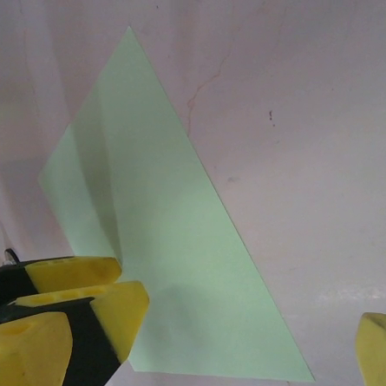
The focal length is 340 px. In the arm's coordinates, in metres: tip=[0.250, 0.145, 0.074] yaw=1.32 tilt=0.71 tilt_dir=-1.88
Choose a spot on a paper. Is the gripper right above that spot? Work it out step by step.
Paper: at (176, 234)
Going straight down, the gripper lands at: (315, 242)
Gap right in the image ≈ -0.082 m
Gap up in the image ≈ -0.025 m (measured parallel to the ground, though from here the point appears above the landing spot)
Image right, in the arm's axes = (cos(yaw), sin(yaw)) = (cos(1.32), sin(1.32)) = (0.248, 0.969)
Image up, in the arm's axes = (-sin(yaw), cos(yaw)) = (-0.969, 0.248)
Move = gap right * image right + gap up * image up = -0.082 * (0.248, 0.969) + (-0.025) * (-0.969, 0.248) = (0.004, -0.086) m
Goal = tip + move = (0.250, 0.145) + (0.004, -0.086) = (0.254, 0.059) m
Distance to move = sqrt(0.004^2 + (-0.086)^2) = 0.086 m
Lined up (within 0.02 m)? 0.086 >= 0.02, so no
